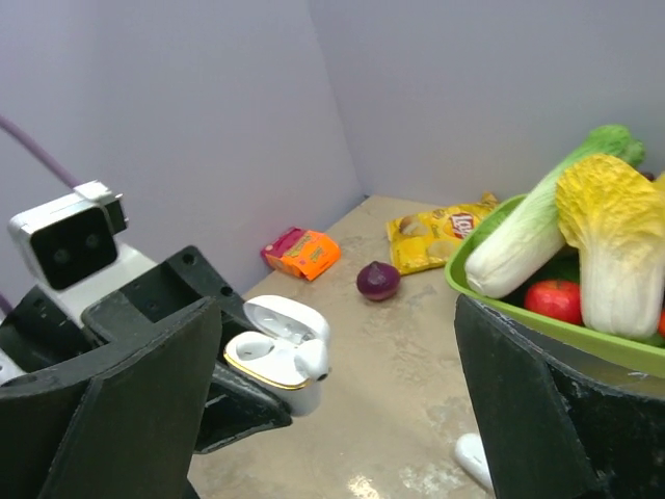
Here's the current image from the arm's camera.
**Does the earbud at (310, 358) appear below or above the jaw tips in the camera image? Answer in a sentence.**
The earbud at (310, 358) appears below the jaw tips in the camera image.

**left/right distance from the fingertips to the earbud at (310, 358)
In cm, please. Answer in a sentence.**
The sideways correction needed to align the end effector with the earbud at (310, 358) is 1.2 centimetres left.

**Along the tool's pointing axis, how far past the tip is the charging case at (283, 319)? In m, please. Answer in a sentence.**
The approach depth from the fingertips to the charging case at (283, 319) is about 0.021 metres.

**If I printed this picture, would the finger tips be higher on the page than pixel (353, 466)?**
Yes.

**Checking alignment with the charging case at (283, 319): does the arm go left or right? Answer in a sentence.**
Horizontally, the charging case at (283, 319) is offset from the gripper to the left.

